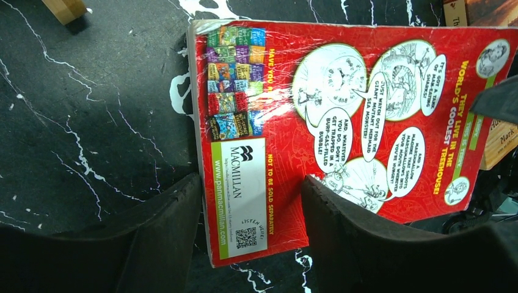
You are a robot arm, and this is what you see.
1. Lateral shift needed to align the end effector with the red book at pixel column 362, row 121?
Right by 0.064 m.
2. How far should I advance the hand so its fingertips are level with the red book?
Approx. 0.027 m.
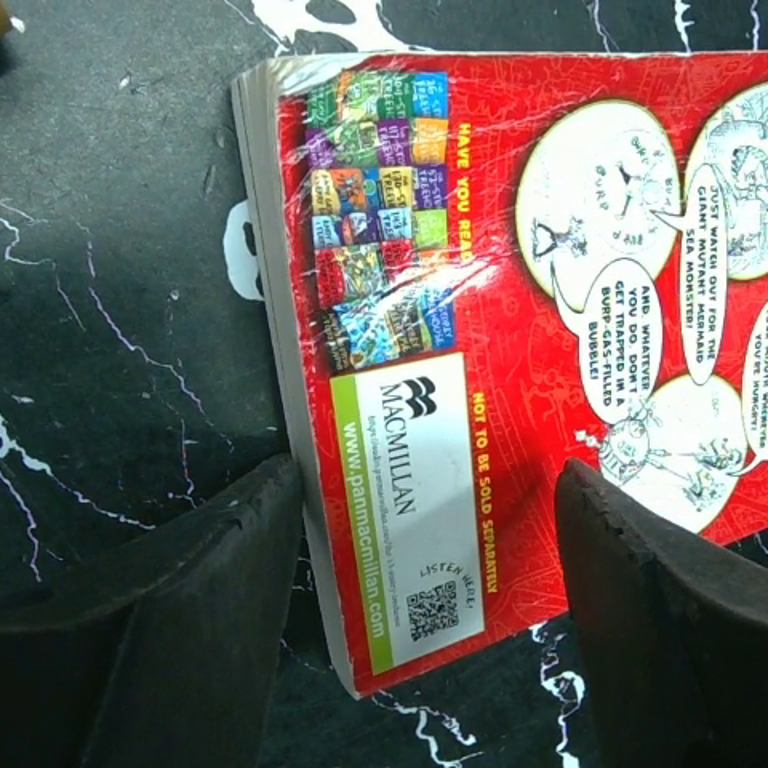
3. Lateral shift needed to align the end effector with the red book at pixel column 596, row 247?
Right by 0.037 m.
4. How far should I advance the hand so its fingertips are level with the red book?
Approx. 0.038 m.
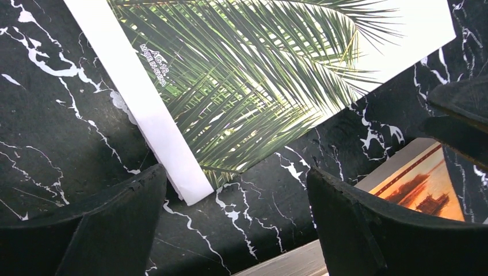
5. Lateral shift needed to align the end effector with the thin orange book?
Right by 0.170 m.
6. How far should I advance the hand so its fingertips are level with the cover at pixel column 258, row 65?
Approx. 0.059 m.
